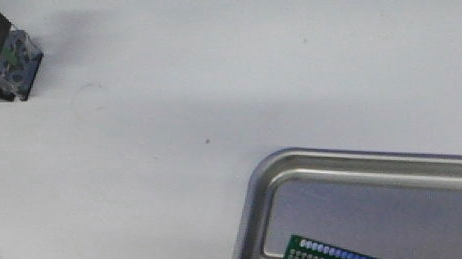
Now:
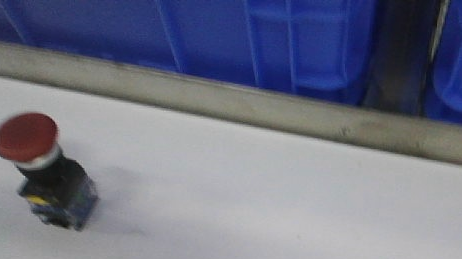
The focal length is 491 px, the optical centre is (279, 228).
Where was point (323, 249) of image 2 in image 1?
[342, 49]
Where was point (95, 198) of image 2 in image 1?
[39, 56]
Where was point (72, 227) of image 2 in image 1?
[17, 98]
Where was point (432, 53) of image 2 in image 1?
out of view
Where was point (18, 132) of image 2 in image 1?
out of view
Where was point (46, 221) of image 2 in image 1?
out of view
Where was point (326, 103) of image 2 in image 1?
out of view
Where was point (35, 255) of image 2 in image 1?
out of view
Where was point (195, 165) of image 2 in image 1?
out of view
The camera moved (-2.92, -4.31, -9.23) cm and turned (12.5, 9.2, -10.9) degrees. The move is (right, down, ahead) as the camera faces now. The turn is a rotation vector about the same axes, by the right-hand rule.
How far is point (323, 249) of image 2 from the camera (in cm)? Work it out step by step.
Same point in image 1: (342, 49)
Lens distortion: small
Corrected for the turn = (342, 49) rotated by (-12.5, -9.2, 10.9) degrees = (283, 171)
Shift in y = 171 - 249 = -78 px
Pixels from centre = 171 - 228 = -57 px
Depth = (focal length × move down - pixels from centre × move ahead) / shift = (491 × (-4.31) - (-57) × (-9.23)) / (-78) = (-2116.21 - 526.11) / (-78) = -2642.32 / (-78) = 33.9 cm
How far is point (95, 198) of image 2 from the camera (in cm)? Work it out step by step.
Same point in image 1: (39, 56)
Lens distortion: small
Corrected for the turn = (39, 56) rotated by (-12.5, -9.2, 10.9) degrees = (-19, 109)
Shift in x = -19 - 95 = -114 px
Pixels from centre = -19 - 279 = -298 px
Depth = (focal length × move right - pixels from centre × move ahead) / shift = (491 × (-2.92) - (-298) × (-9.23)) / (-114) = (-1433.72 - 2750.54) / (-114) = -4184.26 / (-114) = 36.7 cm
